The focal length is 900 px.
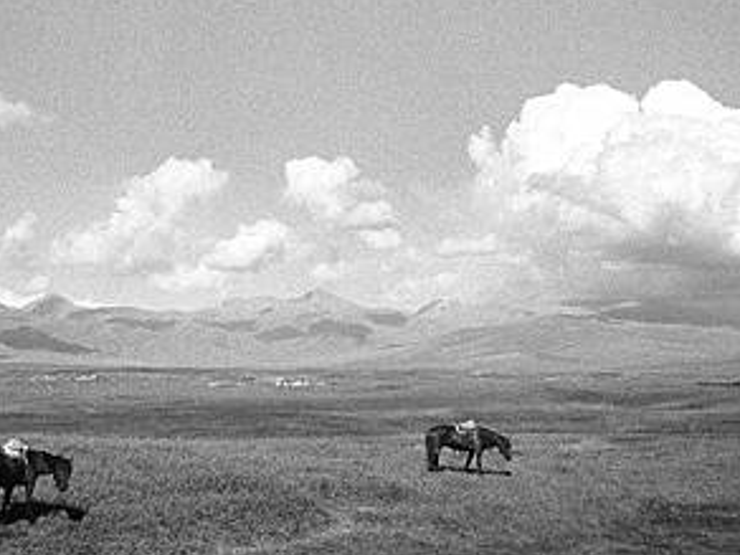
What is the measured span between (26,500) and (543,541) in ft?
53.6

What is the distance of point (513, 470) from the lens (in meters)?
41.1

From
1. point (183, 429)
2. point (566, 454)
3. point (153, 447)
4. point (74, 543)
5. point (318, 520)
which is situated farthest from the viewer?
point (183, 429)

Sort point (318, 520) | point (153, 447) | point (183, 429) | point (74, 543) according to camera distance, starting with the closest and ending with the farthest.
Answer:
point (74, 543) < point (318, 520) < point (153, 447) < point (183, 429)

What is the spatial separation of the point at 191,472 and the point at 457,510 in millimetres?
9820

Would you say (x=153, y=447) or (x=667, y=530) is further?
(x=153, y=447)

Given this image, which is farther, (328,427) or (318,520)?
(328,427)

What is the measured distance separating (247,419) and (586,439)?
32232 millimetres

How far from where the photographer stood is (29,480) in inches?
997

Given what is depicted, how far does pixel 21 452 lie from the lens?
2497 centimetres

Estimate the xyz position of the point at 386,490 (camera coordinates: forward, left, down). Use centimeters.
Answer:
(3319, -58, 801)

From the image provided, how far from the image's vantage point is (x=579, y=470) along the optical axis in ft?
138

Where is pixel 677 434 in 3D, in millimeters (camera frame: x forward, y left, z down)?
(60425, -20068, 10496)

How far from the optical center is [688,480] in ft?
131

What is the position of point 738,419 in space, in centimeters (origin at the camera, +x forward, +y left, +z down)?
(7594, -3000, 1187)

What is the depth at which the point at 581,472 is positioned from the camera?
41117 millimetres

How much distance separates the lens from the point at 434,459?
39838mm

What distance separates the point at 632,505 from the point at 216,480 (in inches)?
610

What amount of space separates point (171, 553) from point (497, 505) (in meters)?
12.9

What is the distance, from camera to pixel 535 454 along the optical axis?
47.6 meters

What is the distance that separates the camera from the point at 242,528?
1076 inches

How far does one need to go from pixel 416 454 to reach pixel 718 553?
19673 millimetres

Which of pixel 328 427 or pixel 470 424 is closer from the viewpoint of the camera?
pixel 470 424
